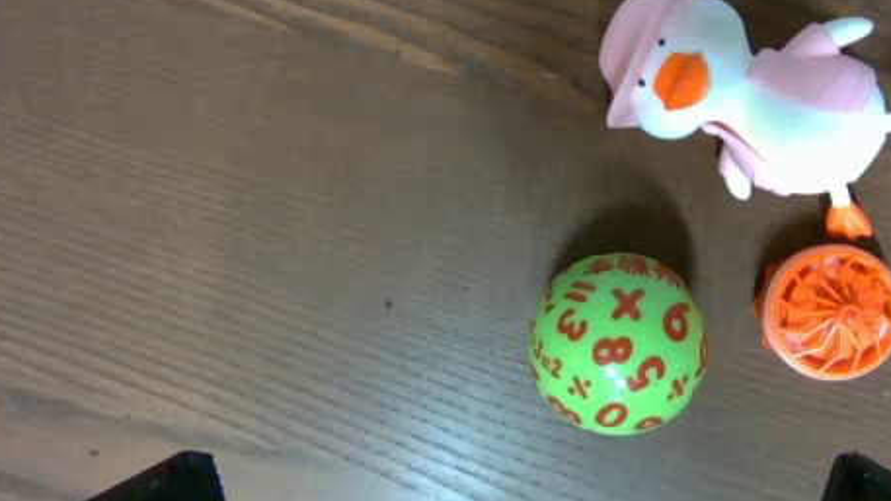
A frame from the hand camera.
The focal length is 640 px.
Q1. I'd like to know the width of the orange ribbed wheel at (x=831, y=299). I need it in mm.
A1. about 51 millimetres

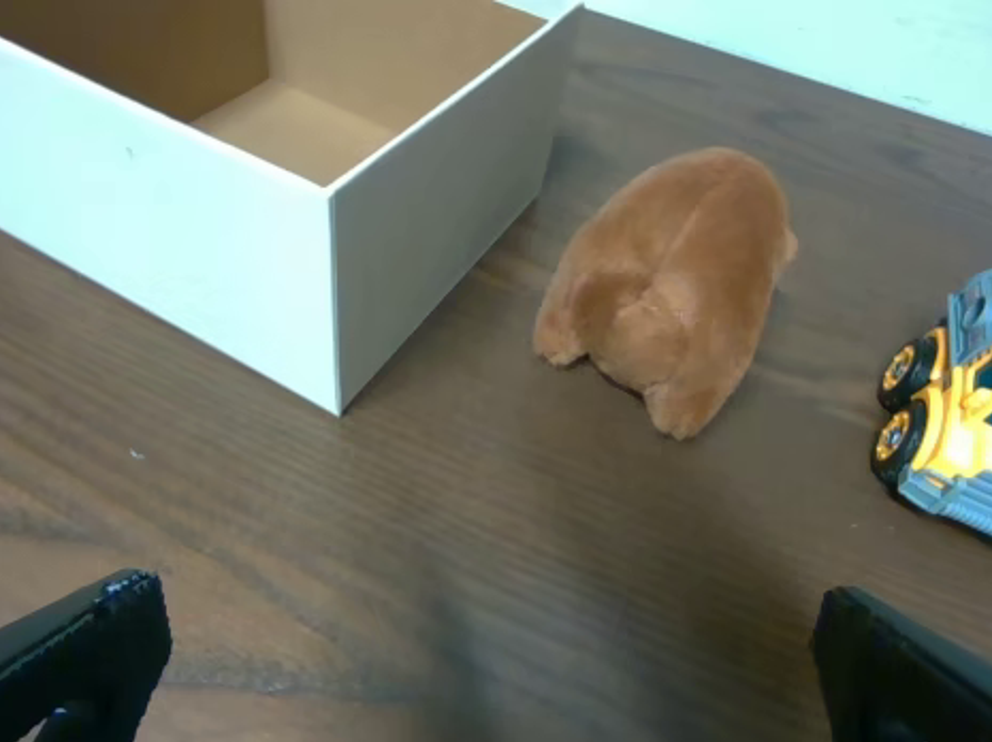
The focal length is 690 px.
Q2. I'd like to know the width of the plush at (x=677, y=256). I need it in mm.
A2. about 76 millimetres

